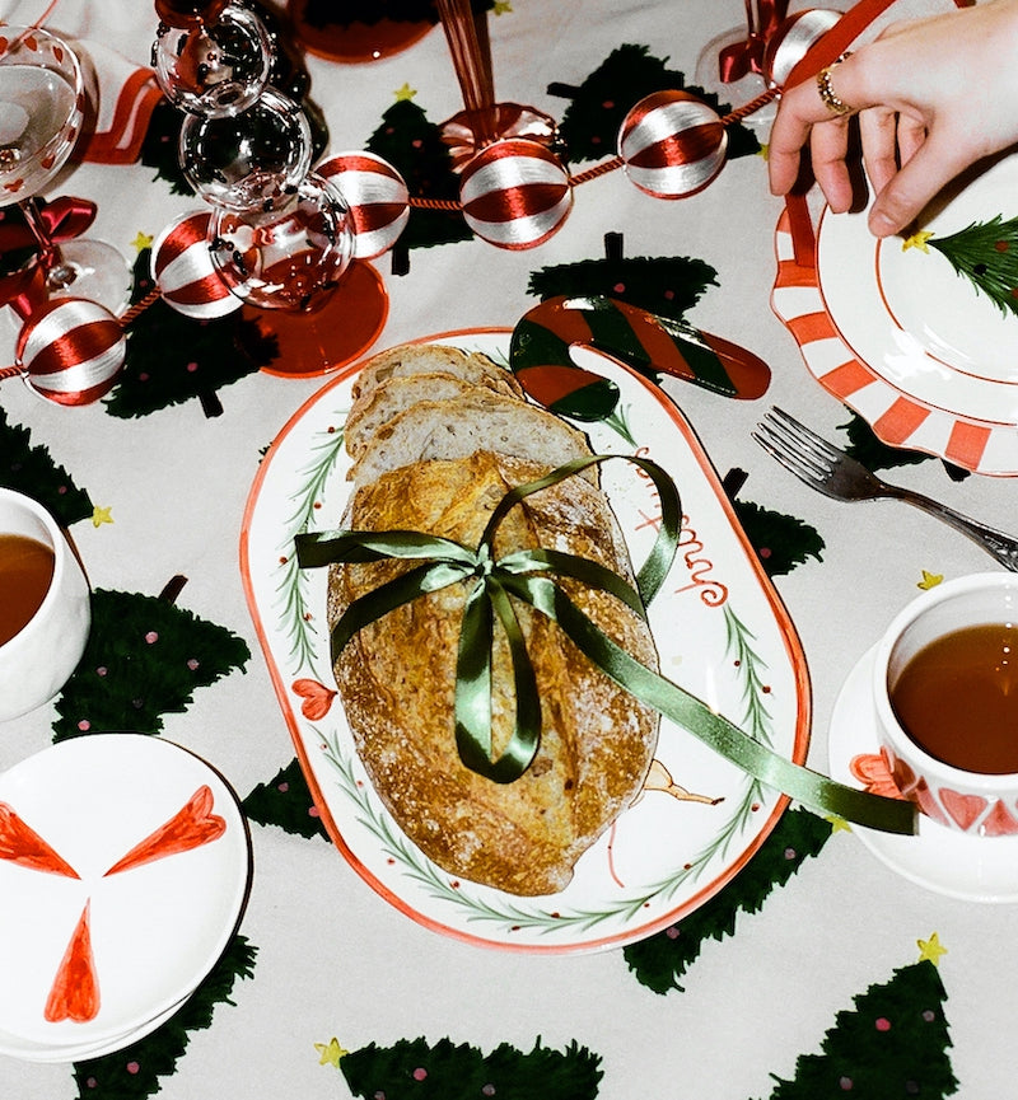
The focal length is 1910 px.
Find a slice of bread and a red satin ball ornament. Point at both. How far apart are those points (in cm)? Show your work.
Slice of bread: at (470, 435), depth ≈ 90.6 cm
Red satin ball ornament: at (515, 193), depth ≈ 101.7 cm
Difference in the image plane ≈ 13.7 cm
Depth difference = 101.7 - 90.6 = 11.1 cm
Total distance = √(difference in the image plane² + depth difference²) = √(13.7² + 11.1²) = 17.6 cm
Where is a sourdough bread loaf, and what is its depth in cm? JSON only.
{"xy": [411, 654], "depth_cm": 85.3}
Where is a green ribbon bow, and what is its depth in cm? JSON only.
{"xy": [575, 627], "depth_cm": 83.6}
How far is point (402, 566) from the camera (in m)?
0.871
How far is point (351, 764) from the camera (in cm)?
88.0
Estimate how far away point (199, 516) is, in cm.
98.1
